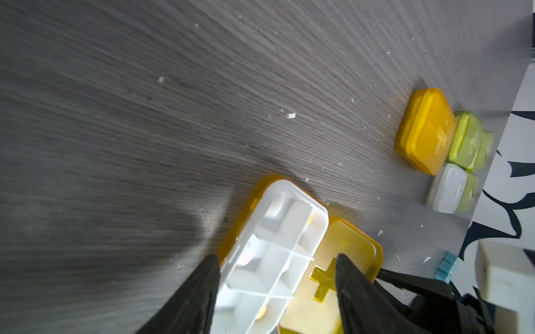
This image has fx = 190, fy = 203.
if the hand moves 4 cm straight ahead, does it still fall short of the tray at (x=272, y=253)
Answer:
no
